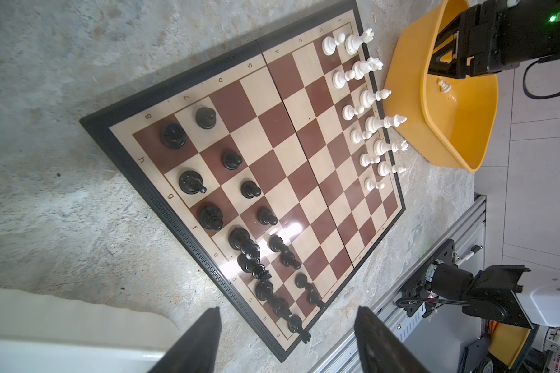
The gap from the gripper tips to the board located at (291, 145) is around 16.3 centimetres.
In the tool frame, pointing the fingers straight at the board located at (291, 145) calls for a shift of 0.6 centimetres right and 3.6 centimetres up.
